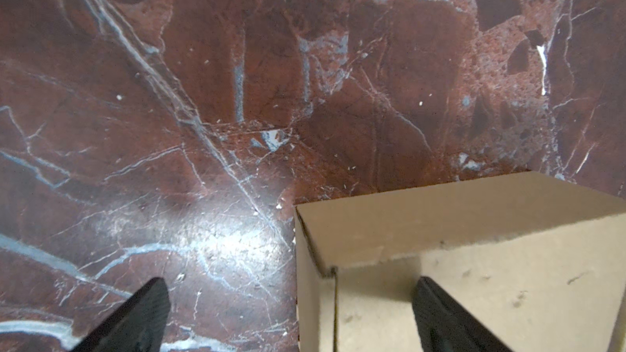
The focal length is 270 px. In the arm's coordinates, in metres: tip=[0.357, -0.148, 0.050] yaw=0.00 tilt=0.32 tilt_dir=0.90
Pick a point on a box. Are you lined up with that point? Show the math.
Box: pixel (534, 247)
Going straight down, the gripper lands at: (271, 230)
Offset right in the picture ≈ 0.097 m
Offset up in the picture ≈ 0.010 m, ignoring height (the point only appears below the landing spot because of the viewpoint)
Picture right, in the arm's axes = (cos(yaw), sin(yaw)) = (cos(0.00), sin(0.00)) = (1.000, 0.000)
Picture up, in the arm's axes = (-sin(yaw), cos(yaw)) = (0.000, 1.000)
Move = offset right × picture right + offset up × picture up = 0.097 × (1.000, 0.000) + 0.010 × (0.000, 1.000) = (0.097, 0.010) m
New position = tip + move = (0.357, -0.148) + (0.097, 0.010) = (0.454, -0.138) m
Length of the move = √(0.097² + 0.010²) = 0.098 m
Lined up (within 0.02 m)? 0.098 ≥ 0.02, so no
